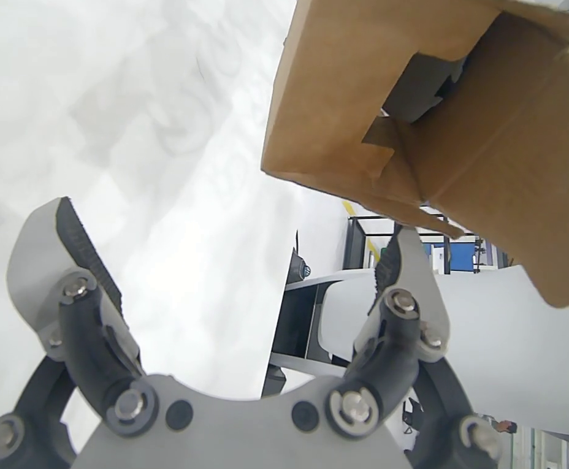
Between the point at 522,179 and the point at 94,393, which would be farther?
the point at 522,179

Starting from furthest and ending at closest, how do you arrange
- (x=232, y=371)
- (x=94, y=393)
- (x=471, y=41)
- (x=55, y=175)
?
1. (x=232, y=371)
2. (x=55, y=175)
3. (x=471, y=41)
4. (x=94, y=393)

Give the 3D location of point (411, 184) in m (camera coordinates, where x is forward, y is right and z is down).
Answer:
(0.147, 0.061, -0.024)

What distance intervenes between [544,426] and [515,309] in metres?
0.143

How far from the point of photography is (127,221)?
217 mm

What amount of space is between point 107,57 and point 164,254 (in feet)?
0.542

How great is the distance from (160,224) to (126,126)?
3.38 inches

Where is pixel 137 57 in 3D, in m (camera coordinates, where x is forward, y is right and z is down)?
(0.219, -0.122, -0.149)

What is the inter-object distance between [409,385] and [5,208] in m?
0.205

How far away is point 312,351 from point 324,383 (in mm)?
735

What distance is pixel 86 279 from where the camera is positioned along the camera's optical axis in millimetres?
77

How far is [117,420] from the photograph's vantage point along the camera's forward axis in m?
0.052

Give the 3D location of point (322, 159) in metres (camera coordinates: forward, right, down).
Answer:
(0.130, 0.017, -0.033)

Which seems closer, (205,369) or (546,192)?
(546,192)

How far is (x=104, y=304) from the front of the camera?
0.254 feet

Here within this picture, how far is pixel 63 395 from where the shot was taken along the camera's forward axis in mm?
75

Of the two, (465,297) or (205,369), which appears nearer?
(205,369)

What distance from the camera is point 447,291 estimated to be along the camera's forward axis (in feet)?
1.663

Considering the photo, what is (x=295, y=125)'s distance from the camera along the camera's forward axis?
4.51 inches

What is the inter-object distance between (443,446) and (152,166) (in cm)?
24.6

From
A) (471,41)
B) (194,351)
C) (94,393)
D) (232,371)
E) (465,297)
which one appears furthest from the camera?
(465,297)

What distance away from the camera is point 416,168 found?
151mm

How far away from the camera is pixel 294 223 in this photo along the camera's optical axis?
1.649 ft
